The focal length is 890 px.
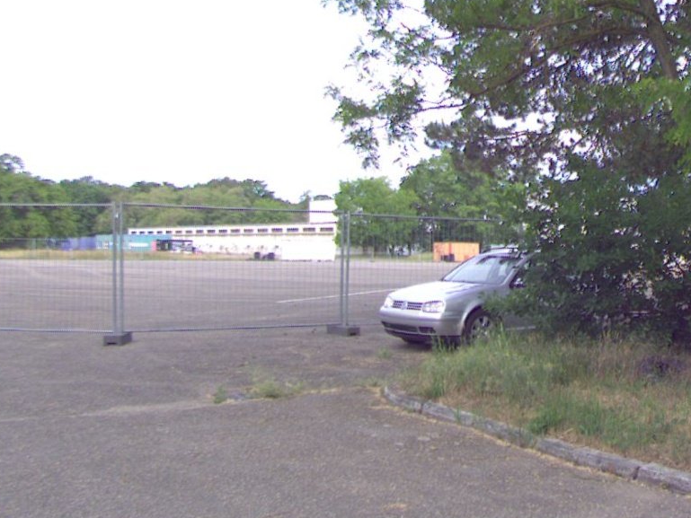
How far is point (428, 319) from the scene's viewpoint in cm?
1225

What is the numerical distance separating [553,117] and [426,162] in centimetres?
153

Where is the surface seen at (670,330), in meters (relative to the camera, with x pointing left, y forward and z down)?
(-3.73, 9.82, 0.80)

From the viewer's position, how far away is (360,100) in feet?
34.1

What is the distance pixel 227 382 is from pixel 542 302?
3.70 meters

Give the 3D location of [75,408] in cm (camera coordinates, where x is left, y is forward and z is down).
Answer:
(243, 880, 133)

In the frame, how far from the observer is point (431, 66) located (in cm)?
960

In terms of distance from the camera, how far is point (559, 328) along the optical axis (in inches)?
437

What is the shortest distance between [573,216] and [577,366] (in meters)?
1.44

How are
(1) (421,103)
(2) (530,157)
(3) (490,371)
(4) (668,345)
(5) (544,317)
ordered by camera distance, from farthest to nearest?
(2) (530,157)
(1) (421,103)
(5) (544,317)
(4) (668,345)
(3) (490,371)

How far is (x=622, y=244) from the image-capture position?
30.9ft

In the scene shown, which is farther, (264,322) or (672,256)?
(264,322)

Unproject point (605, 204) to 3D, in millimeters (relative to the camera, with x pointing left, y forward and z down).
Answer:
(-2925, 9784, -600)

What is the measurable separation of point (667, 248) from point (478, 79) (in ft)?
10.5

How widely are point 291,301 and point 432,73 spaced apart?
13.7 metres

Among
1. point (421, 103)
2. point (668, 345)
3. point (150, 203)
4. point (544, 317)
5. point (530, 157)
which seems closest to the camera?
point (668, 345)

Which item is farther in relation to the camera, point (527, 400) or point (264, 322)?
point (264, 322)

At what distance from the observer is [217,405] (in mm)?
8834

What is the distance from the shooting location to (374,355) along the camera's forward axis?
12.2 metres

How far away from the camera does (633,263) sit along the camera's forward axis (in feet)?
30.6

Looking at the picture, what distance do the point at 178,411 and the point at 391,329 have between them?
5.12m

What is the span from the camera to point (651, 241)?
359 inches

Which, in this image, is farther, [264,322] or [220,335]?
[264,322]
